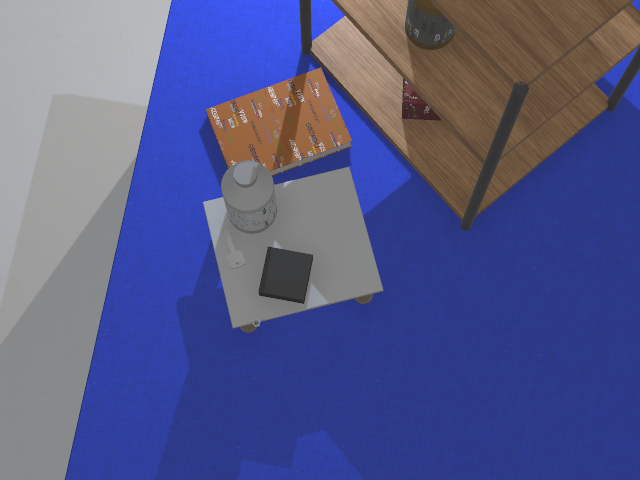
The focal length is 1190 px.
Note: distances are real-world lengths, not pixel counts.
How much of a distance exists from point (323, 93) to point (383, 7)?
0.25m

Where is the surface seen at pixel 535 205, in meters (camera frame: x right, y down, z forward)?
(0.318, -0.051, 1.757)

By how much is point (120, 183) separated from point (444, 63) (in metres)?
1.37

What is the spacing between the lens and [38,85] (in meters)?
2.82

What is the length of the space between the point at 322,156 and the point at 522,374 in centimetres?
43.4

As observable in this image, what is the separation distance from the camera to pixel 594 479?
1.65 metres

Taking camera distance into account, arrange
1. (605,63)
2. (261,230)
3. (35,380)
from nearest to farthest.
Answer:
(605,63) < (261,230) < (35,380)

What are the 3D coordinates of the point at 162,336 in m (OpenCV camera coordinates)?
(-0.226, 0.138, 1.706)

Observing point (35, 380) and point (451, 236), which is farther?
point (35, 380)

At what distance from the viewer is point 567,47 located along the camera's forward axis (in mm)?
1270

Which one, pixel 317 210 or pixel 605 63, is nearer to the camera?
pixel 605 63

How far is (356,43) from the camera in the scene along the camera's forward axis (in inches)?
71.32

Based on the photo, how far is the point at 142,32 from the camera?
2856 millimetres

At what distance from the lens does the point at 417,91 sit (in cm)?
153.4

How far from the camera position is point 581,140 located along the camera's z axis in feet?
5.85

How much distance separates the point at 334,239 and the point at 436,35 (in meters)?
0.33

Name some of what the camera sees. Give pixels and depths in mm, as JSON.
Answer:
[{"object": "box", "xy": [285, 275], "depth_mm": 1623}]

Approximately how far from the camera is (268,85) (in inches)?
71.29
